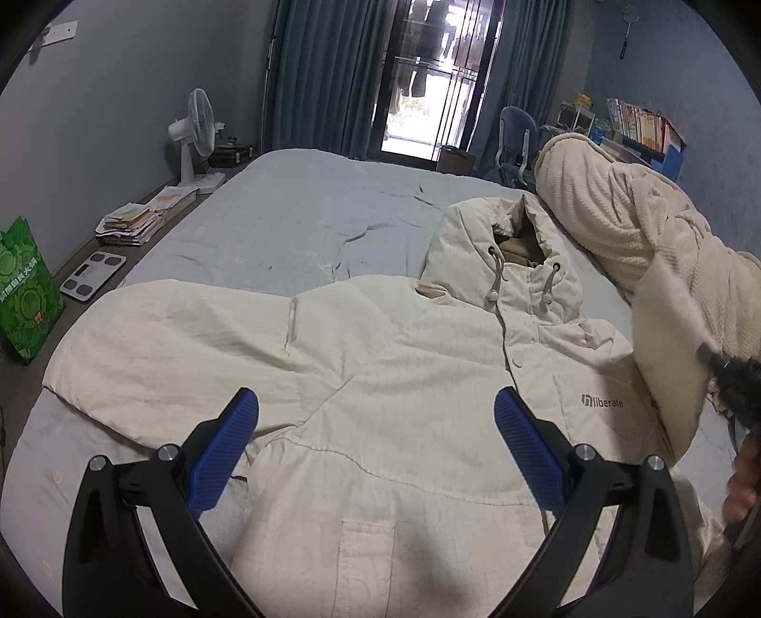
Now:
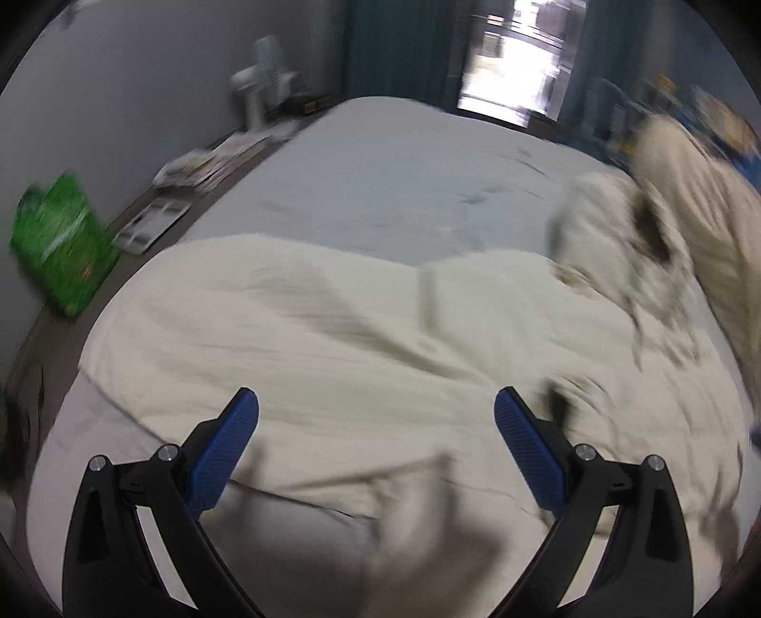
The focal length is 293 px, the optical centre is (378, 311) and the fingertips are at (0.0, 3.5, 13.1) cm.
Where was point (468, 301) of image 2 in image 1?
[324, 317]
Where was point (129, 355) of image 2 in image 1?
[83, 370]
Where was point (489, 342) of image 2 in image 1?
[335, 346]
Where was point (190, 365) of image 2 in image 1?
[126, 373]
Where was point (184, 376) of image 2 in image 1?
[122, 380]
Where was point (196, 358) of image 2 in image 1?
[129, 367]
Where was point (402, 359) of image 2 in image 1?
[264, 361]
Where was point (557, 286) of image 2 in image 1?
[414, 299]
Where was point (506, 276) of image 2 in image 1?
[362, 296]
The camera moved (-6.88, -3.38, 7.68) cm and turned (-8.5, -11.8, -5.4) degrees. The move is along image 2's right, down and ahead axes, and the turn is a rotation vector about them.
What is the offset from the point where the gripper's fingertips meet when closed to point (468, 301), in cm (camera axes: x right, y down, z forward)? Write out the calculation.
Same point in image 1: (324, 317)
Lens distortion: small
Without the rotation = (324, 317) rotated by (8.5, 11.8, 5.4) degrees = (386, 271)
Parallax in x = 386 - 468 = -82 px
Pixels from centre = 386 - 378 = 8 px
Depth = (focal length * move right - pixels from centre * move ahead) / parallax = (293 * (-6.88) - 8 * 7.68) / (-82) = (-2015.84 - 61.44) / (-82) = -2077.28 / (-82) = 25.3 cm
Right of the camera ~ 8.1 cm
Down from the camera ~ -0.9 cm
From the fingertips = (right, down, depth) - fingertips = (8.1, -0.9, 25.3) - (0.0, 3.5, 13.1) = (8.1, -4.4, 12.2) cm
Between the fingers? no
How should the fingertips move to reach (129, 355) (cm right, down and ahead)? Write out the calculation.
Same point in image 1: (83, 370)
Lens distortion: too large to triangulate
Depth ~ 17.1 cm
Right of the camera ~ -20.2 cm
Down from the camera ~ 3.6 cm
From the fingertips = (right, down, depth) - fingertips = (-20.2, 3.6, 17.1) - (0.0, 3.5, 13.1) = (-20.2, 0.1, 4.0) cm
Between the fingers? no
